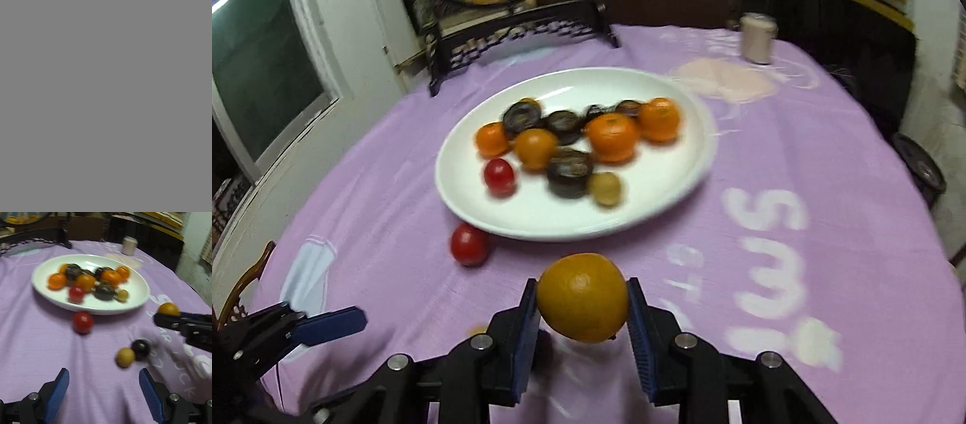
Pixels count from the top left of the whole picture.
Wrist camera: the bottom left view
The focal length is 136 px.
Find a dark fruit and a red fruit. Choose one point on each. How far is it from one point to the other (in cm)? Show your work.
Dark fruit: at (140, 348), depth ≈ 18.1 cm
Red fruit: at (82, 322), depth ≈ 18.6 cm
Difference in the image plane ≈ 8.7 cm
Depth difference = 18.6 - 18.1 = 0.5 cm
Straight-line distance = sqrt(difference in the image plane^2 + depth difference^2) = sqrt(8.7^2 + 0.5^2) = 8.7 cm
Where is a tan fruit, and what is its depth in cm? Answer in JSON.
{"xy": [125, 357], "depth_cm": 16.7}
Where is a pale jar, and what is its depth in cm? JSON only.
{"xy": [129, 245], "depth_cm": 51.4}
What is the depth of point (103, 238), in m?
1.049
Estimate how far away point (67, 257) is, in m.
0.318
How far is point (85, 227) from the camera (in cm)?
91.8
